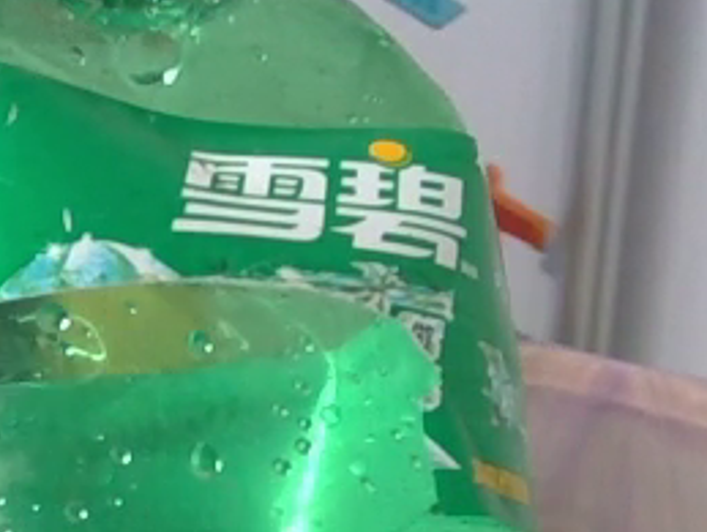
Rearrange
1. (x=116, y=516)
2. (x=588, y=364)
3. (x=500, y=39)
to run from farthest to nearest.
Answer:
(x=500, y=39), (x=588, y=364), (x=116, y=516)

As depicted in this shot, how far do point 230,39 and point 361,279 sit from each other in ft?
0.071

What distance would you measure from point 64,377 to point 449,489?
2.4cm

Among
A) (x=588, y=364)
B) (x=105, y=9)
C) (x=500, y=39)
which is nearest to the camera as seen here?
(x=105, y=9)

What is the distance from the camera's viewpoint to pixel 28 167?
0.221 ft

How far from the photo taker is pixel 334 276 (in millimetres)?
69

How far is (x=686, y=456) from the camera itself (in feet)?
1.903

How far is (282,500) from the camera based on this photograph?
0.061m

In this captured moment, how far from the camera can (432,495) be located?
0.066 m

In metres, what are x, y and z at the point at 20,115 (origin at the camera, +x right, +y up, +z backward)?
(-0.022, 0.010, -0.069)

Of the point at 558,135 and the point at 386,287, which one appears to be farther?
the point at 558,135

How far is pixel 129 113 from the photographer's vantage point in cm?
7.2

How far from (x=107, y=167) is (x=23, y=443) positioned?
1.9cm

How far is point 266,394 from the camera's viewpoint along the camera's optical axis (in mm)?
63

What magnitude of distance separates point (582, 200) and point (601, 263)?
0.173 feet

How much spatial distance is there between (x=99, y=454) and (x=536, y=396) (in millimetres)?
570

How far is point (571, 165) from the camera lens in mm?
870

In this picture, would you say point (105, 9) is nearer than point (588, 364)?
Yes

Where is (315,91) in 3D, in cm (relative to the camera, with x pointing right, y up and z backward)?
(-0.3, 1.2, -7.8)

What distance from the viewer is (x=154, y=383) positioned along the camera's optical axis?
0.062 metres

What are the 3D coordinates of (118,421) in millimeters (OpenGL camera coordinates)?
(-13, -9, -60)

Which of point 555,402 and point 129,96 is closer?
point 129,96

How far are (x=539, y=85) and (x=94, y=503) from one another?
0.812m
